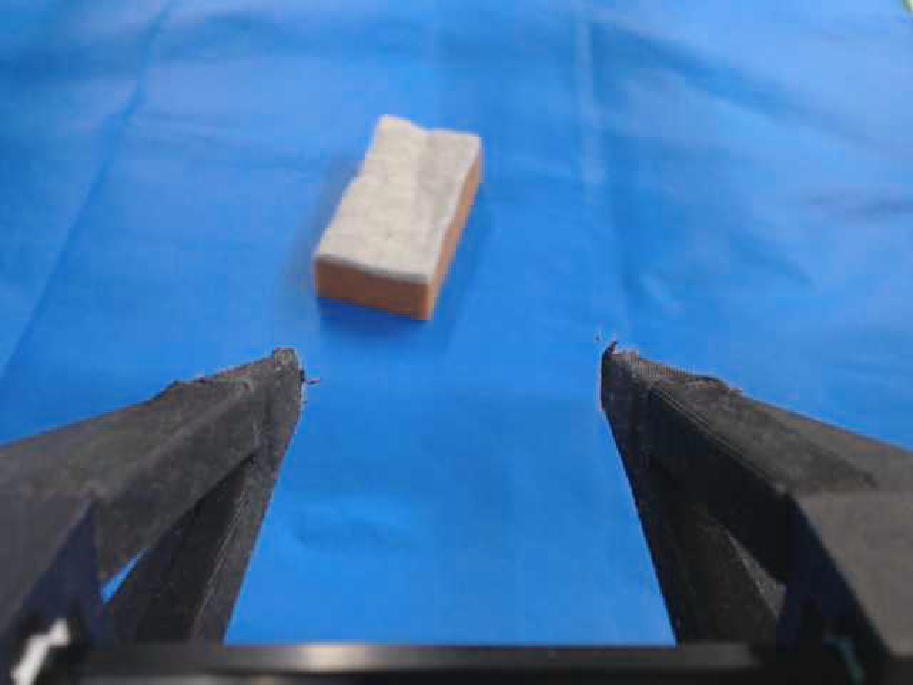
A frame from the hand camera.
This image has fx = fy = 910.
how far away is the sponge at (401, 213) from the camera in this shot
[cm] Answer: 43.5 cm
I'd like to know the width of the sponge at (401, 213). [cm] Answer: 6.1 cm
